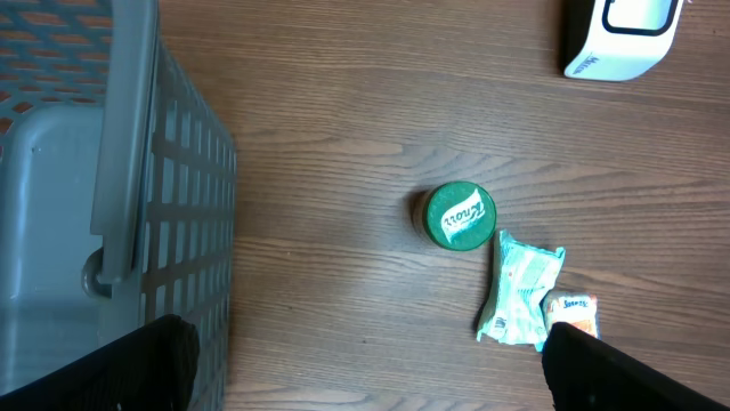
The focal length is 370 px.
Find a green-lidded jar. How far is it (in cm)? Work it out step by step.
Pixel: (454, 212)
Endpoints: (424, 233), (492, 200)
Size in pixels = √((492 − 424)² + (233 − 200)²) = 76 px
Physical size ≈ 6.8 cm
Depth = focal length × physical size ÷ size in pixels = 370 × 6.8 ÷ 76 = 33.1 cm
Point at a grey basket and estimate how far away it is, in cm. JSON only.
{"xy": [118, 153], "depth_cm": 14.8}
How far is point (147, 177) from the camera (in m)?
0.167
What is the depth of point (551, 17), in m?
0.439
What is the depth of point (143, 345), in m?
0.077
